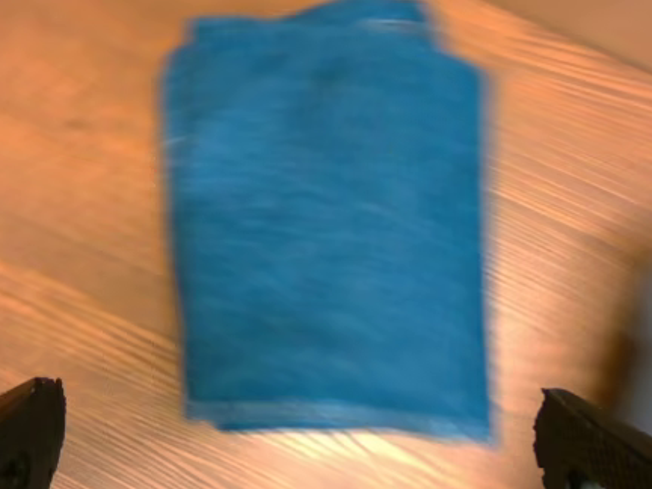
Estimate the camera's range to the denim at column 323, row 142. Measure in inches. About 15 inches from the camera.
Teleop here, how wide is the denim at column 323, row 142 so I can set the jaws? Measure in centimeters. The denim at column 323, row 142: about 24 centimeters.
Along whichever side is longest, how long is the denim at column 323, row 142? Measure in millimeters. That's around 347 millimeters.
